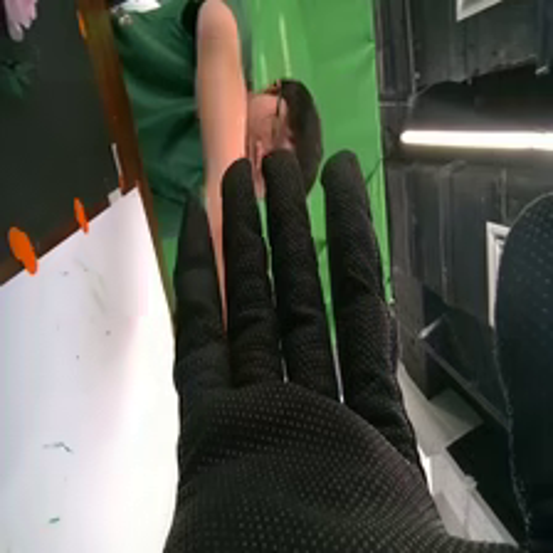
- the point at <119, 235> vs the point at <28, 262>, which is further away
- The point at <119, 235>
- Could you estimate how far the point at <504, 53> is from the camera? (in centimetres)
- 159.9 cm
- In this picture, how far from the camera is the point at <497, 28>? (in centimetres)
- 161.2 cm
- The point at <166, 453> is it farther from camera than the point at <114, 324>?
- Yes
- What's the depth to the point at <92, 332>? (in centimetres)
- 23.9 cm
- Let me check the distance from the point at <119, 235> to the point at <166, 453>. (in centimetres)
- 16.1 cm
